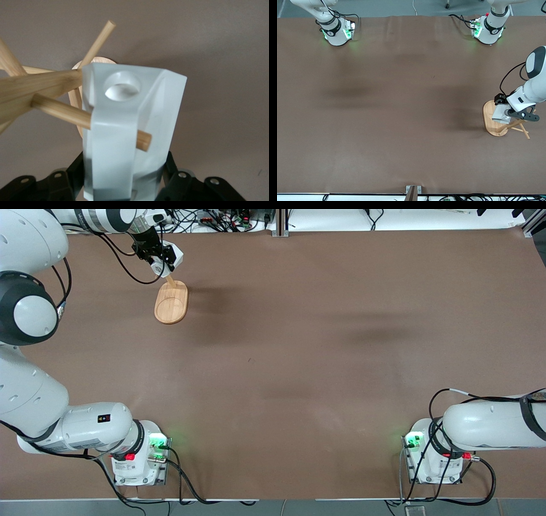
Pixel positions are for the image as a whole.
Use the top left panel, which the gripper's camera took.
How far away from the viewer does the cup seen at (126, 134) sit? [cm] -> about 8.9 cm
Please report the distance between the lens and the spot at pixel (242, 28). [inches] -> about 13.5 in
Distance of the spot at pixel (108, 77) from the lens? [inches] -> about 4.3 in
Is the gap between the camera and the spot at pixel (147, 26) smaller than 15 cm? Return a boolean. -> false
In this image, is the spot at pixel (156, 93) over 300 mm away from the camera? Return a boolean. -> false
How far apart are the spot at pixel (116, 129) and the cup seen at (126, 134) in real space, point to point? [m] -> about 0.006 m
